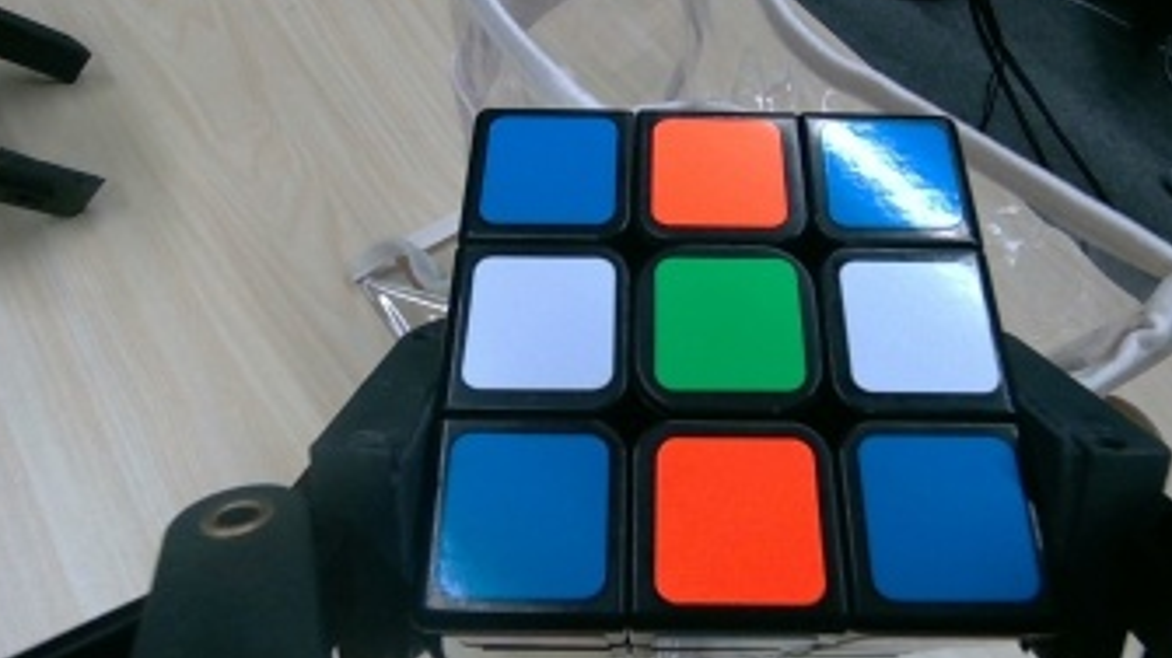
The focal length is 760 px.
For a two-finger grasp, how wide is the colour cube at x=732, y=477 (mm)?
57 mm
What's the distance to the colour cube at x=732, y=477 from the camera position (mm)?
72 mm
